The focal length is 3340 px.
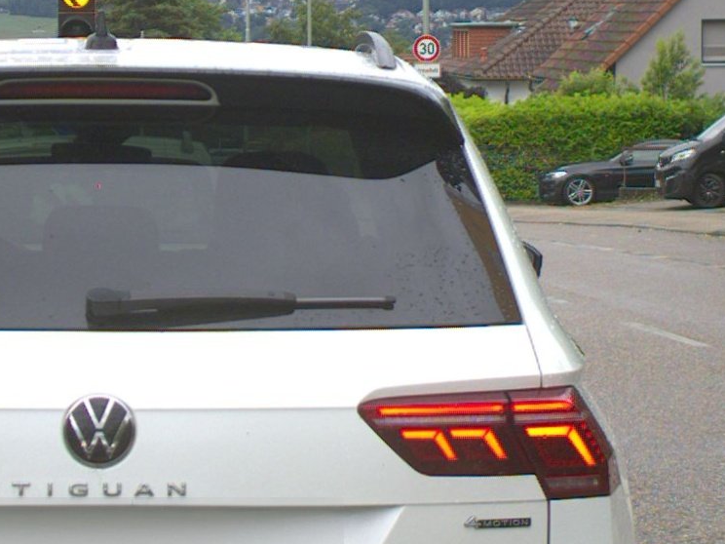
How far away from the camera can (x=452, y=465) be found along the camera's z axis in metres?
4.99

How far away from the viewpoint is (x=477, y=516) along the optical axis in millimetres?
4985

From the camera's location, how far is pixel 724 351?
2197cm

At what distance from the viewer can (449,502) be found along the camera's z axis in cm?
498

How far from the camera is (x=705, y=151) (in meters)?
62.6
